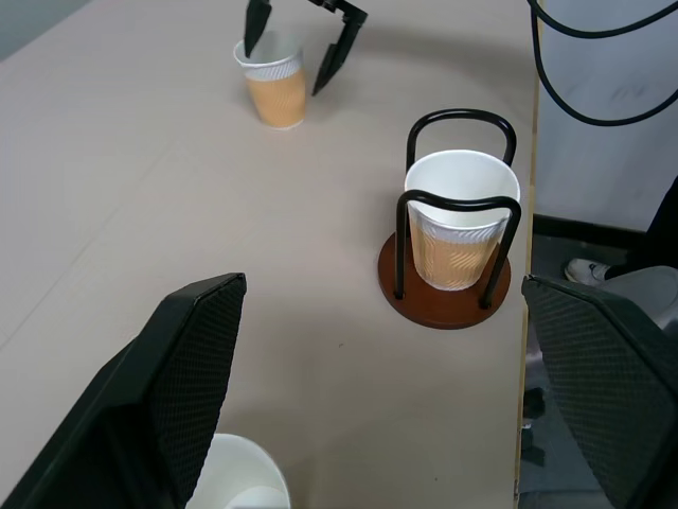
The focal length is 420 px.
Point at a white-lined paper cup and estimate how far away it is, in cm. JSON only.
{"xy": [273, 66], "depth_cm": 41.1}
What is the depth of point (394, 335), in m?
0.316
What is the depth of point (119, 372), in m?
0.062
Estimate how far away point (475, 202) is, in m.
0.233
